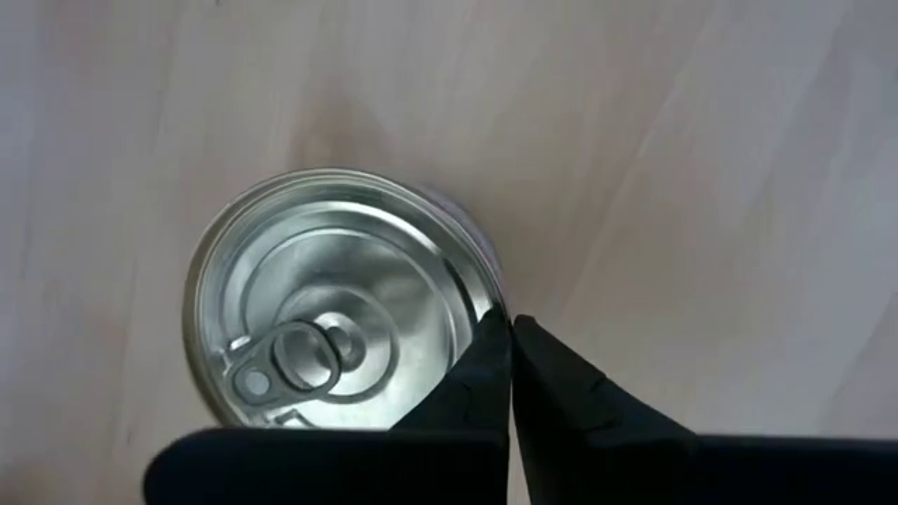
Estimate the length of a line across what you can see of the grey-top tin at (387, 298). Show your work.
True size ≈ 7.6 cm
Edges: (184, 298), (501, 298)
Size in the image = 501 - 184 = 317 px
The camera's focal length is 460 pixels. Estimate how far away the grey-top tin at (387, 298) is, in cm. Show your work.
Depth = focal length * true size / size in the image = 460 * 7.6 / 317 = 11.0 cm
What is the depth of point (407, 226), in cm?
10.2
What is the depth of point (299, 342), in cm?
10.6
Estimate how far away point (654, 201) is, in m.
0.12
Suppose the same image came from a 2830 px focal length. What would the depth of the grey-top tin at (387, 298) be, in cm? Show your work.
Depth = focal length * true size / size in the image = 2830 * 7.6 / 317 = 67.8 cm
